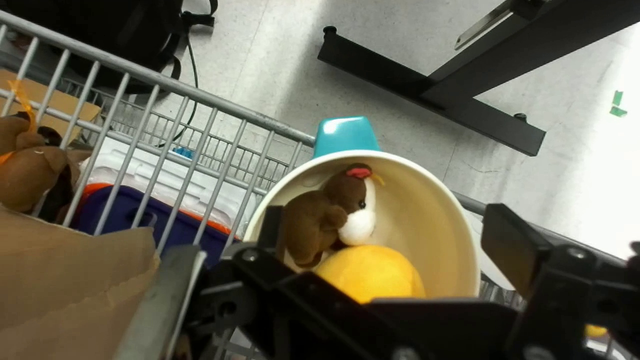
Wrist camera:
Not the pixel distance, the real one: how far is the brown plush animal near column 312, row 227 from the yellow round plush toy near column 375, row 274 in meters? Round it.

0.04

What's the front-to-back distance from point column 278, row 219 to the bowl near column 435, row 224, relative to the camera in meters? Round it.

0.06

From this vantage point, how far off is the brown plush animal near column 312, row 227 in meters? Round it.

0.20

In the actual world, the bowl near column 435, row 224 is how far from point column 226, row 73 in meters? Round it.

0.86

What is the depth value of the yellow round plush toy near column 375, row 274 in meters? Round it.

0.19

